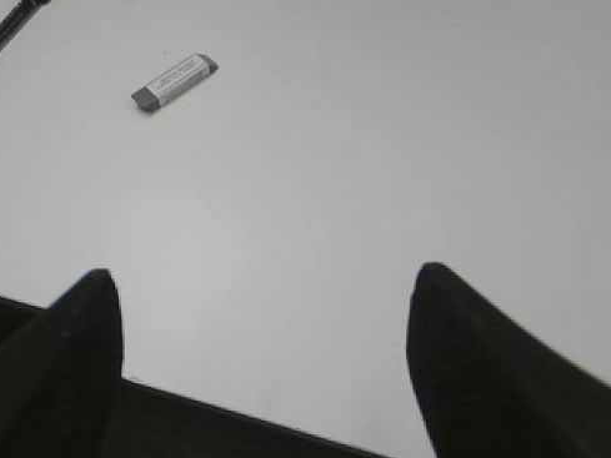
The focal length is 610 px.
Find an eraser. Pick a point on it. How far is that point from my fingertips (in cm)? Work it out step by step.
Where the fingertips would meet: at (268, 315), depth ≈ 12.1 cm
Eraser: at (173, 80), depth ≈ 41.7 cm
Ahead = object depth − fingertip depth = 41.7 − 12.1 = 29.6 cm
Right of the fingertips ≈ -6.7 cm
Down from the fingertips ≈ -9.8 cm
Distance = √(ahead² + right² + down²) = √(29.6² + (-6.7)² + (-9.8)²) = 31.9 cm
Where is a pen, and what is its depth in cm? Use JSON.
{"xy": [9, 23], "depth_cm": 44.9}
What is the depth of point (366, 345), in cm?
33.2
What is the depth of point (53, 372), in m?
0.09
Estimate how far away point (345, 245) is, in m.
0.36
